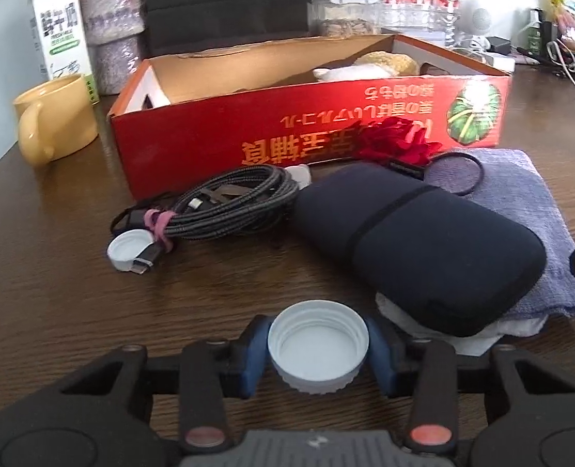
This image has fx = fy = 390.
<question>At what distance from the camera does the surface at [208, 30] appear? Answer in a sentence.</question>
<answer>The distance from the camera to the surface at [208, 30] comes out to 54.3 cm.</answer>
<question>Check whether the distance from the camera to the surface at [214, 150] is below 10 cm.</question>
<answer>no</answer>
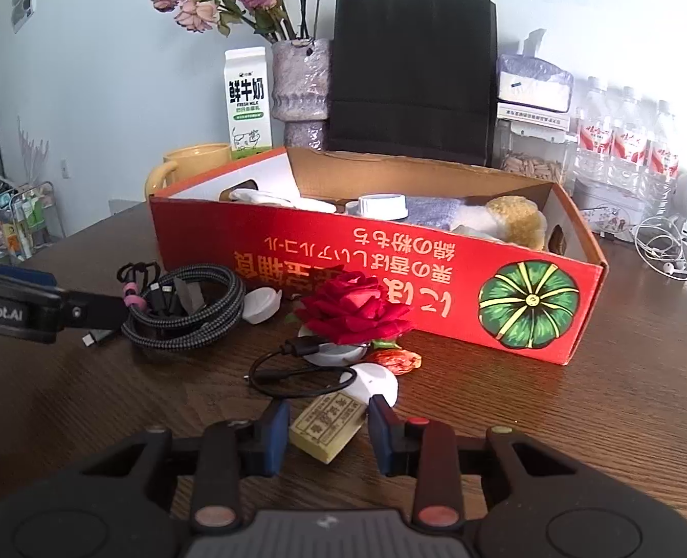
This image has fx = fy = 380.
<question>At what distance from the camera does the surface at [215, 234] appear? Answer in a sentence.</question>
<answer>The distance from the camera to the surface at [215, 234] comes out to 26.6 cm.</answer>
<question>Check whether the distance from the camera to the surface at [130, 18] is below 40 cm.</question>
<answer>no</answer>
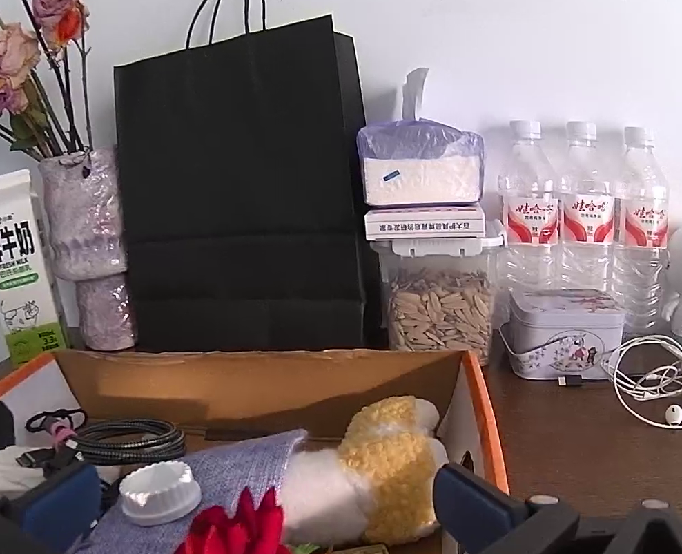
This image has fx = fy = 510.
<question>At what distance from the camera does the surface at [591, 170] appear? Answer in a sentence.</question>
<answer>The distance from the camera to the surface at [591, 170] comes out to 48.0 cm.</answer>
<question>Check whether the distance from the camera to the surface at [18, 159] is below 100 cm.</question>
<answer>yes</answer>
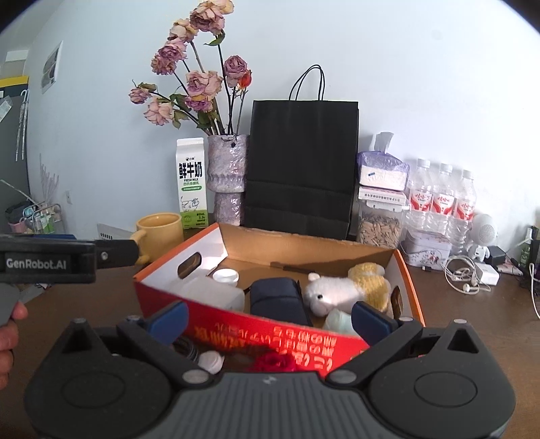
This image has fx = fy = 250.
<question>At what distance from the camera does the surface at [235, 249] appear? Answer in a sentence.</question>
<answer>The distance from the camera to the surface at [235, 249] comes out to 47.8 cm.</answer>
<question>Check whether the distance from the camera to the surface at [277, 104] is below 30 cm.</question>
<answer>no</answer>
